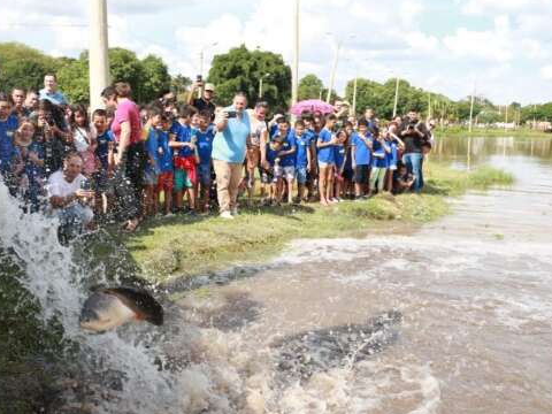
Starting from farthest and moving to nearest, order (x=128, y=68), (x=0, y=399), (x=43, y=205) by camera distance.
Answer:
(x=128, y=68), (x=43, y=205), (x=0, y=399)

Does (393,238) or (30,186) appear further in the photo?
(393,238)

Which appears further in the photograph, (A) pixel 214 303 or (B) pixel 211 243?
(B) pixel 211 243

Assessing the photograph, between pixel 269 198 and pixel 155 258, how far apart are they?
15.8 ft

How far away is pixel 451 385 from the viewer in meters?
4.76

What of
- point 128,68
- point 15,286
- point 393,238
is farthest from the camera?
point 128,68

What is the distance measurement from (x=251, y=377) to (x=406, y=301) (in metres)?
2.72

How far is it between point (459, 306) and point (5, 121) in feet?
18.2

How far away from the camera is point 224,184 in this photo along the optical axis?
32.1ft

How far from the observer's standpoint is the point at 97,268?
638cm

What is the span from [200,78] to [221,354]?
274 inches

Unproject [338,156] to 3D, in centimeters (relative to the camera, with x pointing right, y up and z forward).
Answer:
(126, 101, 1290)

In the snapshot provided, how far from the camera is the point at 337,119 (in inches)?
531

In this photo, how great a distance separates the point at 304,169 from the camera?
11999 mm

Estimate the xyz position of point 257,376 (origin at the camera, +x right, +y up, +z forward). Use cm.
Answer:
(-14, -125, 465)

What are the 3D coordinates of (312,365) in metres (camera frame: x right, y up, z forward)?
(0.28, -1.24, 4.98)

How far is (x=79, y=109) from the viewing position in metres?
8.09

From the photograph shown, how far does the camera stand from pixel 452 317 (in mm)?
6360

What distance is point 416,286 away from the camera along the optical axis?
7440 millimetres

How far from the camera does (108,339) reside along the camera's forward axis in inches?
182

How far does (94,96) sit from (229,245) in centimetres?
419

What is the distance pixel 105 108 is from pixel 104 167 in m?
0.98
